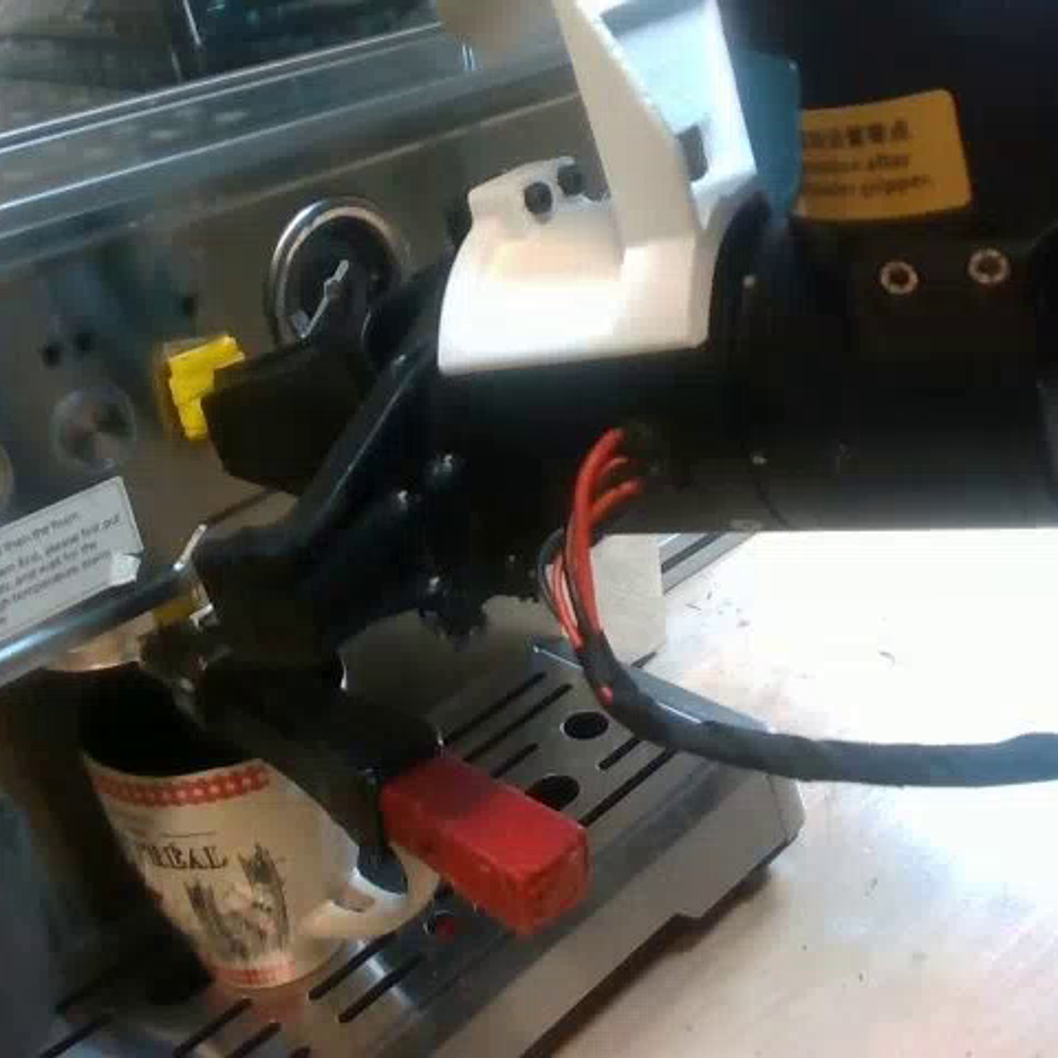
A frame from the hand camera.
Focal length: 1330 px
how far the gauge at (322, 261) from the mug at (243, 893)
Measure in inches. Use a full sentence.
The distance from the gauge at (322, 261) to the mug at (243, 893) is 7.6 in.

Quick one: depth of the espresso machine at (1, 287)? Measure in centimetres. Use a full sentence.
Along the camera's viewing axis, the espresso machine at (1, 287) is 27.4 cm out.

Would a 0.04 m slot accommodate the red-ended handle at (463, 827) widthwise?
Yes

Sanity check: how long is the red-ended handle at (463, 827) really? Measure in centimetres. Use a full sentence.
The overall length of the red-ended handle at (463, 827) works out to 5.1 cm.

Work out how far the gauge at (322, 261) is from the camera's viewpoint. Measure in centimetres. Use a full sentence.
In camera coordinates, the gauge at (322, 261) has a depth of 33.1 cm.

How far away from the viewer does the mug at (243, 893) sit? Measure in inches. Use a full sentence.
The estimated depth of the mug at (243, 893) from the camera is 16.0 in.

